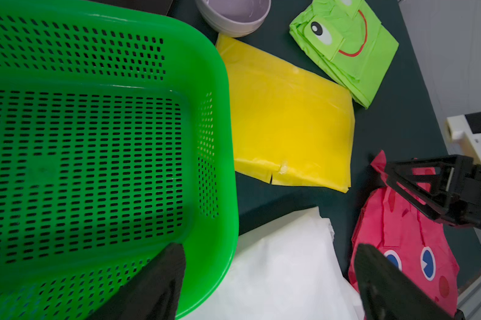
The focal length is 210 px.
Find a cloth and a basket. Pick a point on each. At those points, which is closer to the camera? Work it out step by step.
Cloth: at (338, 30), depth ≈ 41.9 cm
Basket: at (107, 148), depth ≈ 24.4 cm
Comparison: 24.4 < 41.9
Answer: basket
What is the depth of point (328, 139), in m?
0.350
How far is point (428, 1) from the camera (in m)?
0.593
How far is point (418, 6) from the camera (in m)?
0.616
